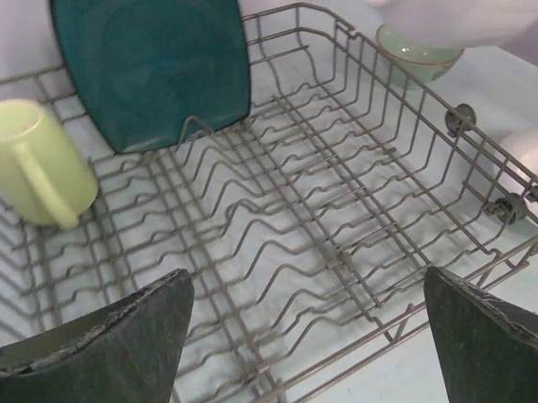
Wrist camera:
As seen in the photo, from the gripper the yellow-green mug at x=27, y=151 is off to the left.
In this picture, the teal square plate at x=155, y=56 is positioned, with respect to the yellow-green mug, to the right.
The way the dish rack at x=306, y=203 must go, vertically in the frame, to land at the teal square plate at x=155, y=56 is up.
